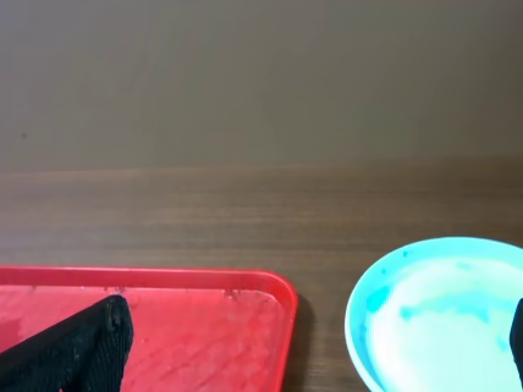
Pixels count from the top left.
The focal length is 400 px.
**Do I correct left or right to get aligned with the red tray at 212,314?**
left

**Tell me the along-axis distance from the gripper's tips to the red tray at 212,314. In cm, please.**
19.1

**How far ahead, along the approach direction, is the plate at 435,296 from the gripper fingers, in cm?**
19.0

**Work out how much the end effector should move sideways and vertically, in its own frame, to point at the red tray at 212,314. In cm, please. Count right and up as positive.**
[-9.7, -18.8]

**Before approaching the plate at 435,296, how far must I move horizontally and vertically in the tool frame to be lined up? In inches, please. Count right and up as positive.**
[3.8, -6.5]

